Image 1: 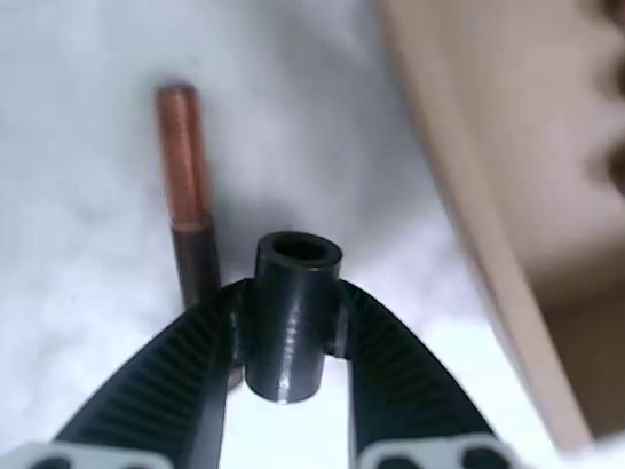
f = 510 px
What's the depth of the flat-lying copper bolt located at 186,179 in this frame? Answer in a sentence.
I'd say 11.2 cm.
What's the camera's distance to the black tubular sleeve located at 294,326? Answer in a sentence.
That's 11.3 cm.
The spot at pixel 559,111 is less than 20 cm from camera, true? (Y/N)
Y.
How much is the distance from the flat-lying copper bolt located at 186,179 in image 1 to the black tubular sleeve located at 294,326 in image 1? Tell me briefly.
Looks like 4.0 cm.
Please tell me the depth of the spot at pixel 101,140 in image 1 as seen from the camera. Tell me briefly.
About 11.4 cm from the camera.
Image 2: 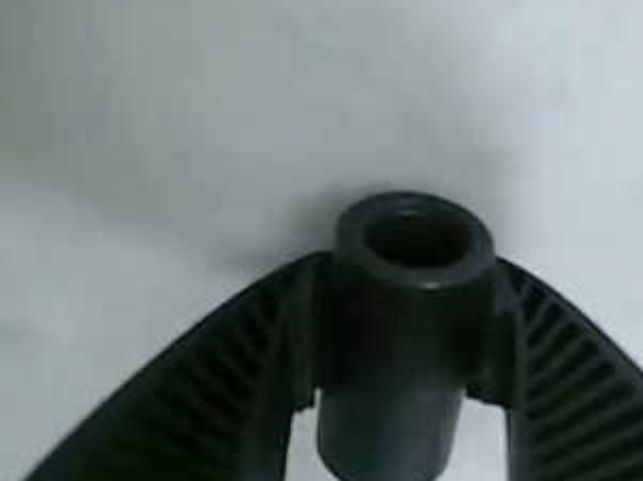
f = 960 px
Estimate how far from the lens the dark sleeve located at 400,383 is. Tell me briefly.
About 12.0 cm from the camera.
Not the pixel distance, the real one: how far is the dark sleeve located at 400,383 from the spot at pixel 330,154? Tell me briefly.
Approximately 3.0 cm.
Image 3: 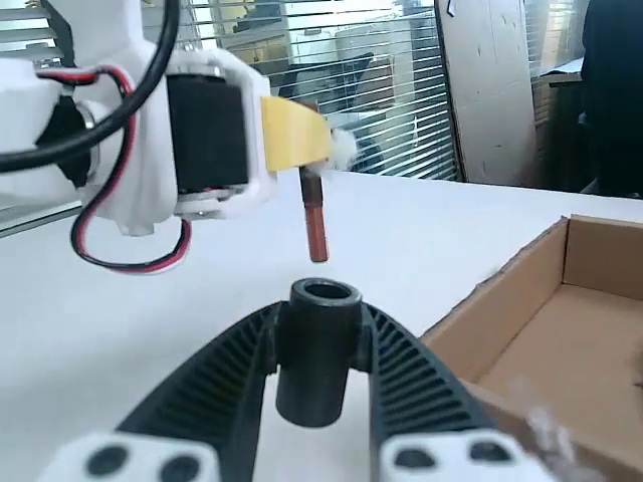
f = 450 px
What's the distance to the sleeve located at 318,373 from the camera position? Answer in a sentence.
The sleeve located at 318,373 sits about 11.4 cm away.
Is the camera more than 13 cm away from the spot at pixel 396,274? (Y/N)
Y.
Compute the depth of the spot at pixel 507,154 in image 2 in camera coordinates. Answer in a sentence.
The depth is 11.2 cm.
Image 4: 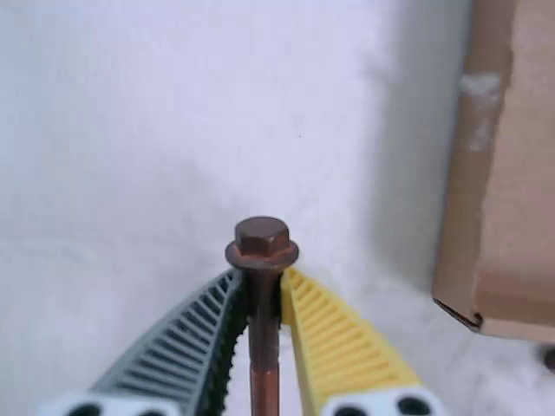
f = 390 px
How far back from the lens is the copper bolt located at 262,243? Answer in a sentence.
The copper bolt located at 262,243 sits about 11.0 cm away.
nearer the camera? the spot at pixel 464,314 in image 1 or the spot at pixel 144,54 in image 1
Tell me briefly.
Closer: the spot at pixel 144,54 in image 1
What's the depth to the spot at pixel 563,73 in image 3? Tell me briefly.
Somewhere near 135.4 cm.
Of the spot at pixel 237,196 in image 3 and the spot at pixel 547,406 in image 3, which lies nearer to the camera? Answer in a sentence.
The spot at pixel 237,196 in image 3 is in front.
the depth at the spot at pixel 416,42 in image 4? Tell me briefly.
Maybe 17.3 cm.
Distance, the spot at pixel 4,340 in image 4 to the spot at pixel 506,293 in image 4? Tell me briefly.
approx 21.7 cm
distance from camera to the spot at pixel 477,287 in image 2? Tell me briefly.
Approximately 11.3 cm.
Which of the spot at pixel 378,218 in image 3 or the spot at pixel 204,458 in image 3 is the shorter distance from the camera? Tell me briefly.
Should be the spot at pixel 204,458 in image 3.
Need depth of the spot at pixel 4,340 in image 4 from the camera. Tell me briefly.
About 16.9 cm from the camera.
